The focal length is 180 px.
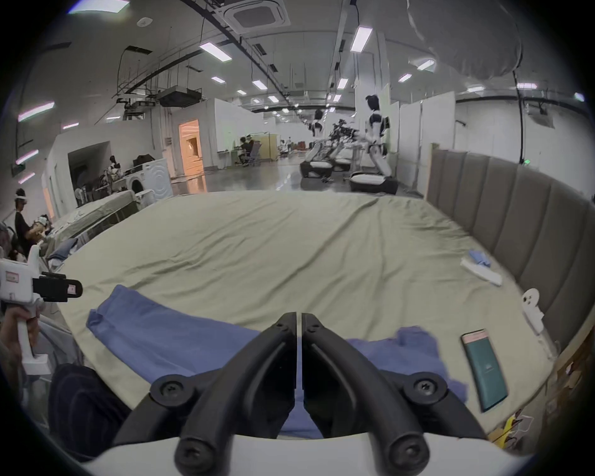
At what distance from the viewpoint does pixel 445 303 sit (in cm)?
27.8

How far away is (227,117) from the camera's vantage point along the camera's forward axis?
619.6cm

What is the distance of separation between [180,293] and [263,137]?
7922mm

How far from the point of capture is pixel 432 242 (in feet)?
1.604

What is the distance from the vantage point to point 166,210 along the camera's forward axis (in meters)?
0.886

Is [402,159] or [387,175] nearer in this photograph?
[387,175]

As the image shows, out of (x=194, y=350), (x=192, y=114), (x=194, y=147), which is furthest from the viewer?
(x=194, y=147)

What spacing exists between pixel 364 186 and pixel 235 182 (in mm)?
2974

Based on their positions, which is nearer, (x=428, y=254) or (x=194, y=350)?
(x=194, y=350)

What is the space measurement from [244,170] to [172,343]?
20.228 ft

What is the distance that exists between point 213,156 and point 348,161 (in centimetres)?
519.8

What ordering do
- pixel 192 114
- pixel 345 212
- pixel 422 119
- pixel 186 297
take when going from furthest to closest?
1. pixel 192 114
2. pixel 422 119
3. pixel 345 212
4. pixel 186 297

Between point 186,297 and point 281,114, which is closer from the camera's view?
point 186,297

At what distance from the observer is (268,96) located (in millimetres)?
6381

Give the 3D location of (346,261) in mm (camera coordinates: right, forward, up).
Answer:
(121, 430, -58)

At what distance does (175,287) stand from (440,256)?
71.4 centimetres

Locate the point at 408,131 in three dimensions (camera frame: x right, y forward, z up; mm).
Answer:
(2201, 2700, 2119)

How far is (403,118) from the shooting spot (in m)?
2.791

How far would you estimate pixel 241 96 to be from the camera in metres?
6.365

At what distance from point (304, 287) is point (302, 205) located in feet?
1.732

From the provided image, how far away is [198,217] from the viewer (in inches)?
28.52

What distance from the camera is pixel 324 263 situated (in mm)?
424

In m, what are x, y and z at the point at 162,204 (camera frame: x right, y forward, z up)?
(-0.951, 1.025, 0.240)
